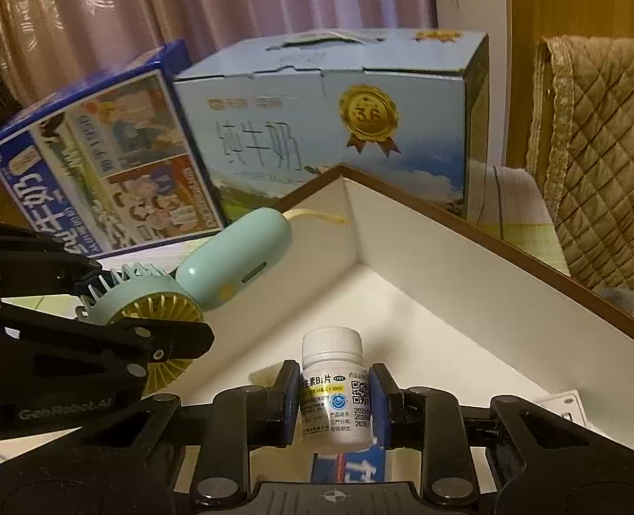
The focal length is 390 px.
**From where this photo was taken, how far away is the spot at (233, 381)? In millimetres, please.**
330

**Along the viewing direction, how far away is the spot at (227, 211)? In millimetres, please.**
457

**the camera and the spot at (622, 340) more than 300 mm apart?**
no

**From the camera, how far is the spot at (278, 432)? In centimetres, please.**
9.4

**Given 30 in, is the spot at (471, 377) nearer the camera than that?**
yes

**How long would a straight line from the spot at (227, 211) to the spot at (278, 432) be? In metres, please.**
0.387

